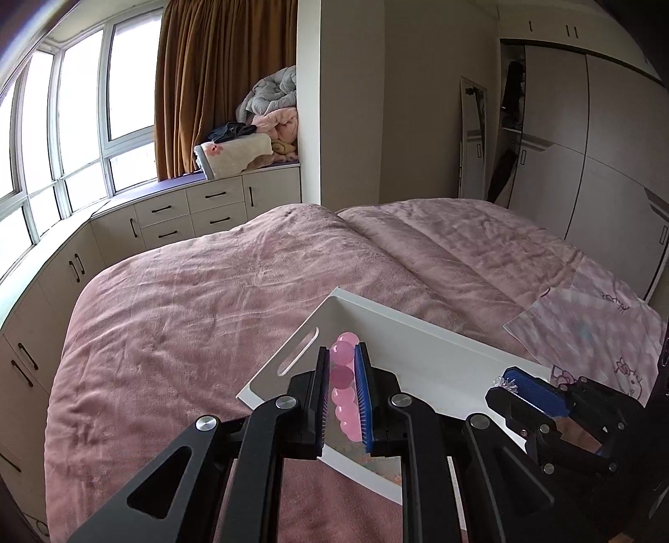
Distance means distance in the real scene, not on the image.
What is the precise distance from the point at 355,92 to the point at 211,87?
1.099m

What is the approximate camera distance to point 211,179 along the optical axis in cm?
127.2

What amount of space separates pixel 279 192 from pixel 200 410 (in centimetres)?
147.1

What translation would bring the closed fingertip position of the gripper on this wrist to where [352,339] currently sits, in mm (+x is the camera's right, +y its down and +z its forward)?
(8, -8, 3)

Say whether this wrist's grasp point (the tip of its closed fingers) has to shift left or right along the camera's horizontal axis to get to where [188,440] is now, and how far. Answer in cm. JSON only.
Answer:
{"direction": "left", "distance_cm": 4.3}

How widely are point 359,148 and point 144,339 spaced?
1321 millimetres

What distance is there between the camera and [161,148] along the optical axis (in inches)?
52.87

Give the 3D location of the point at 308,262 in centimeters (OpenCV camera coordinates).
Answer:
(-5.7, -5.3, 51.5)

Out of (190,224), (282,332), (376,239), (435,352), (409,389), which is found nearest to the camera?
(435,352)

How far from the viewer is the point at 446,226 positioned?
794 mm

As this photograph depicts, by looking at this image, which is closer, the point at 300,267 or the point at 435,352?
the point at 435,352

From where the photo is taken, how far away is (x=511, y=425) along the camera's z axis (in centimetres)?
11.3

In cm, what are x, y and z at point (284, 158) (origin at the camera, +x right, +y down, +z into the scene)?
(-33.8, -83.7, 147.8)

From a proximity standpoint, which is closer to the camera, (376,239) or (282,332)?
(282,332)

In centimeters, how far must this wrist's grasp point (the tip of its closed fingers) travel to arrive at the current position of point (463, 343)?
18.0

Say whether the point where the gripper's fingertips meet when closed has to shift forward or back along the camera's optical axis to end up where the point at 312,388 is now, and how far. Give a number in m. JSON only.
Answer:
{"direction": "back", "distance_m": 0.042}

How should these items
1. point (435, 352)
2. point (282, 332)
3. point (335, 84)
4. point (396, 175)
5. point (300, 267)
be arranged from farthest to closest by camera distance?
point (396, 175) > point (335, 84) > point (300, 267) > point (282, 332) > point (435, 352)

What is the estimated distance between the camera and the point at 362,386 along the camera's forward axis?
8.9cm

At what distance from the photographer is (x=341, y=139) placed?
1186 mm

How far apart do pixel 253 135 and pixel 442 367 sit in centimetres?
153.5

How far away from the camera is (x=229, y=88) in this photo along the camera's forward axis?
134.6 cm

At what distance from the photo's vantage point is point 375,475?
168 millimetres

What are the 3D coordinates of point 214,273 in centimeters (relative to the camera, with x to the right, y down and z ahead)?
(-27.2, -3.3, 52.6)

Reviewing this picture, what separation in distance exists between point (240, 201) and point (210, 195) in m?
0.194

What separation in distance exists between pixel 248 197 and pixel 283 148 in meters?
0.389

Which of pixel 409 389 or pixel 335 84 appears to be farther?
pixel 335 84

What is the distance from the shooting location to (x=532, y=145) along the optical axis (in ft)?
4.826
